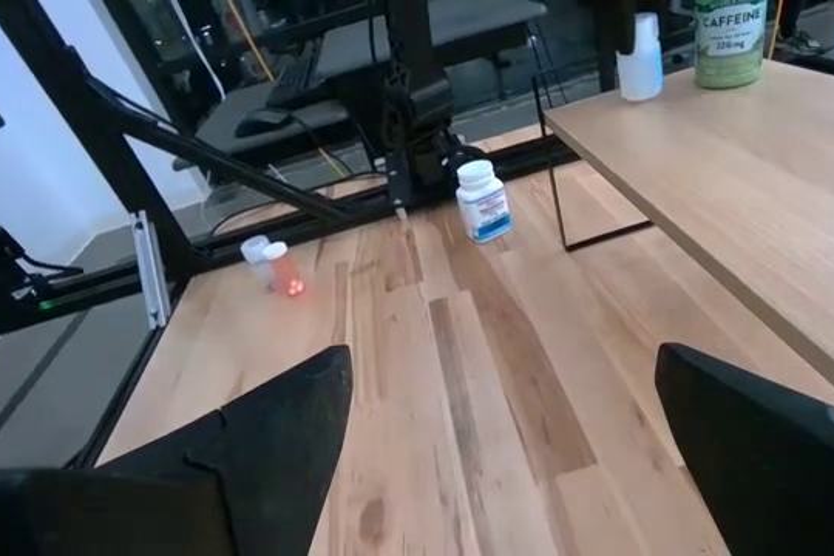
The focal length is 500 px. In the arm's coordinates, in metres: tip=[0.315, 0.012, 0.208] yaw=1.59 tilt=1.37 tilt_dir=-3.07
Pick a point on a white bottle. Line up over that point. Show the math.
White bottle: pixel (482, 203)
Where the gripper would land: below the image
Offset right in the image ~ -0.027 m
Offset up in the image ~ 0.425 m
Image right, in the arm's axes = (cos(yaw), sin(yaw)) = (cos(1.59), sin(1.59)) = (-0.019, 1.000)
Image up, in the arm's axes = (-sin(yaw), cos(yaw)) = (-1.000, -0.019)
Move = offset right * image right + offset up * image up = -0.027 * (-0.019, 1.000) + 0.425 * (-1.000, -0.019) = (-0.424, -0.035) m
Goal = tip + move = (0.315, 0.012) + (-0.424, -0.035) = (-0.109, -0.023) m
Distance to move = sqrt((-0.424)**2 + (-0.035)**2) = 0.425 m
Lined up before moving (within 0.02 m)? 0.425 >= 0.02, so no
